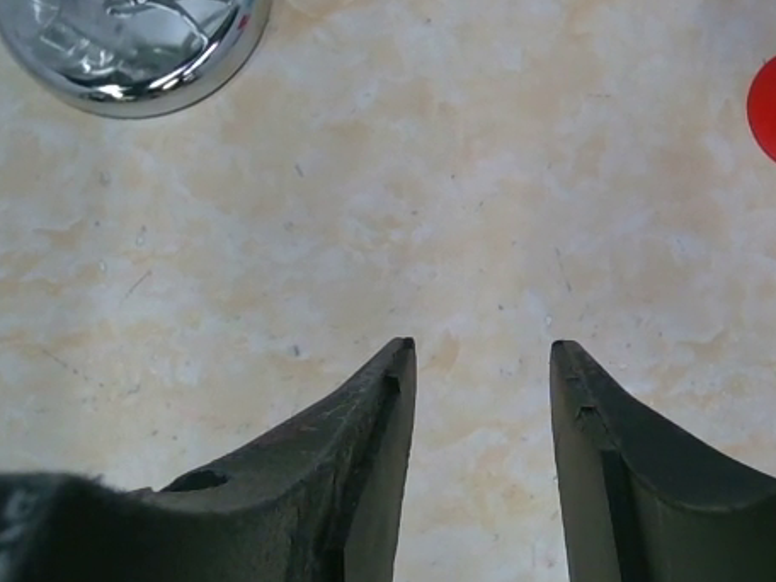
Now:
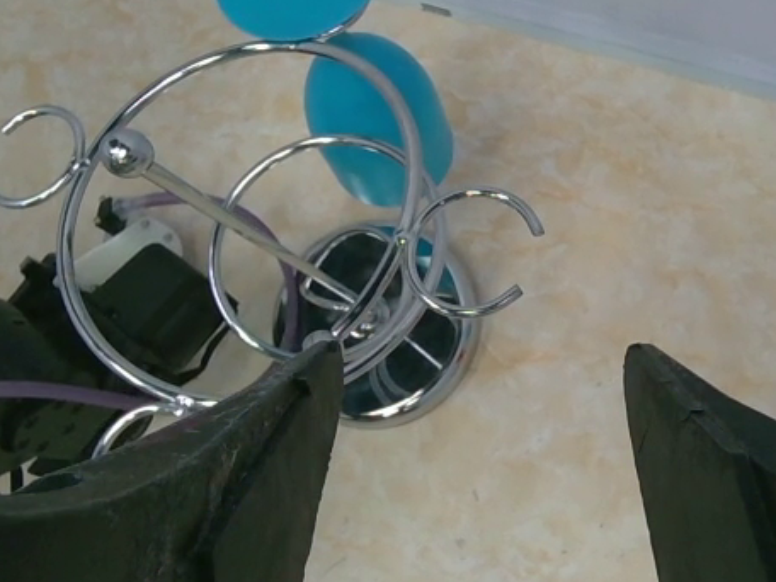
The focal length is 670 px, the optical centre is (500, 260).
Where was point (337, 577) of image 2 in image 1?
[144, 295]
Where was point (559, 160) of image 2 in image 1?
out of view
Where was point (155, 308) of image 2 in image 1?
moved
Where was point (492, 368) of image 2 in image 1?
[296, 23]
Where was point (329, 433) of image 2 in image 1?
on the gripper
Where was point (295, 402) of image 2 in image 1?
on the gripper
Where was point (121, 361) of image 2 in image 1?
moved
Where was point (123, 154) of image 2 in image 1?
out of view
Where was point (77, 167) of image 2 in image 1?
out of view
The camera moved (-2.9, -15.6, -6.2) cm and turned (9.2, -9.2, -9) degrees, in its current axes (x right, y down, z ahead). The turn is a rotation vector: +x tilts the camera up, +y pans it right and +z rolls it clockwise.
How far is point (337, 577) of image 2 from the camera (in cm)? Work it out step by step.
Same point in image 1: (144, 295)
Lens distortion: small
Without the rotation = (144, 295) rotated by (-9.2, 9.2, 9) degrees = (259, 353)
Shift in y = 353 - 577 = -224 px
Pixels from centre = 353 - 260 = 93 px
Depth = (focal length * move down - pixels from centre * move ahead) / shift = (670 * (-15.6) - 93 * (-6.2)) / (-224) = (-10452 - (-576.6)) / (-224) = -9875.4 / (-224) = 44.1 cm
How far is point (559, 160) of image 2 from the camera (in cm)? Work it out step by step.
Same point in image 1: out of view, so can't triangulate
Estimated depth ~ 50.0 cm
